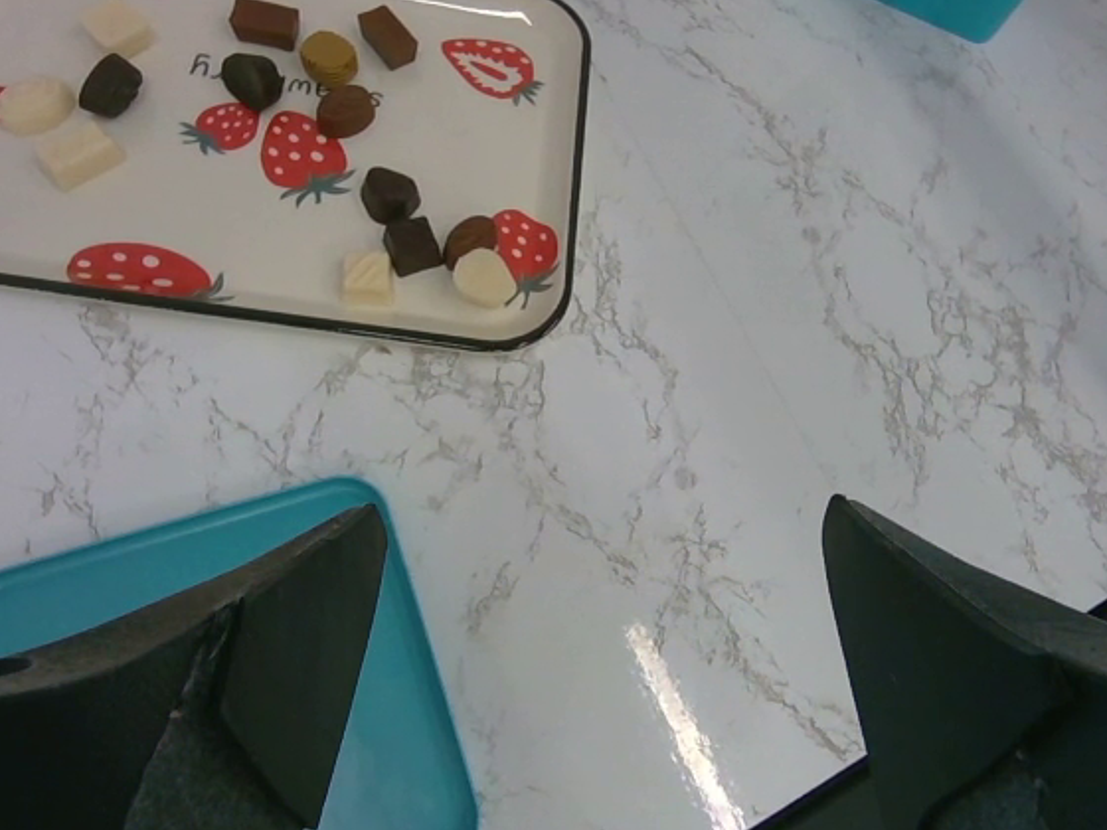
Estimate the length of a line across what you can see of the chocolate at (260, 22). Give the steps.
Physical span ~ 3.8 cm
Opposite edges: (230, 16), (298, 30)
Span in pixels = sqrt((298 - 230)**2 + (30 - 16)**2) = 69 px
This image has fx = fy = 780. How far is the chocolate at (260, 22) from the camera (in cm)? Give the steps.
Depth = focal length * physical span / span in pixels = 780 * 3.8 / 69 = 43.0 cm
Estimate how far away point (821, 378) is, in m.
0.466
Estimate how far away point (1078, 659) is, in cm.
7.2
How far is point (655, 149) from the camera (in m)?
0.500
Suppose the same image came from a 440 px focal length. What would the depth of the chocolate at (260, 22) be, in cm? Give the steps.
Depth = focal length * physical span / span in pixels = 440 * 3.8 / 69 = 24.2 cm
